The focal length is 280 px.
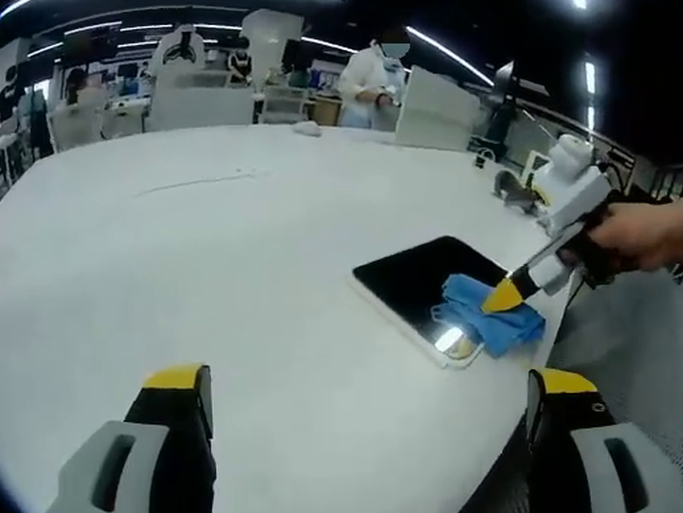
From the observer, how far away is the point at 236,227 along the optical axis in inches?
14.88

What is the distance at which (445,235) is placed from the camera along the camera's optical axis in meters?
0.47

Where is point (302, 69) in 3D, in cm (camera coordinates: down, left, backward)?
(-273.5, 63.0, -341.6)

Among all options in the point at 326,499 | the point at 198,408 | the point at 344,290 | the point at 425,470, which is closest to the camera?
the point at 198,408

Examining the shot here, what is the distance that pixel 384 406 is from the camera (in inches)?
7.59

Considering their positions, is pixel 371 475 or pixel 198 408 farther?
pixel 371 475

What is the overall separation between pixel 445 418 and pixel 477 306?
0.13 m

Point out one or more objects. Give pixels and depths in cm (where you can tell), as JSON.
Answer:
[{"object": "mesh chair seat", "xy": [645, 369]}, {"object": "round white table", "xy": [197, 252], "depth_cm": 31.4}, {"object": "dark rectangular mirror", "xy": [423, 280]}, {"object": "blue cleaning cloth", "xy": [483, 319], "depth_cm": 25.8}]

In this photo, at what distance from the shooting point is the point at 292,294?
0.934 ft

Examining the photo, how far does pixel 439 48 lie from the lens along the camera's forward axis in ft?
13.31

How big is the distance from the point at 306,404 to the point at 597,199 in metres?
0.31

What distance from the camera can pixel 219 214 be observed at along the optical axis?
1.317 ft

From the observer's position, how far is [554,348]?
274 mm

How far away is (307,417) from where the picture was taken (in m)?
0.18

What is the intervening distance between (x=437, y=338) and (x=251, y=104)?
1.23m

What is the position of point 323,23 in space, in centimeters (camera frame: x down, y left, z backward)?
(-485.7, 50.7, -432.1)

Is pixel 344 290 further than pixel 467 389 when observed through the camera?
Yes

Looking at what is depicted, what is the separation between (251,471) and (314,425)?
5.9 cm
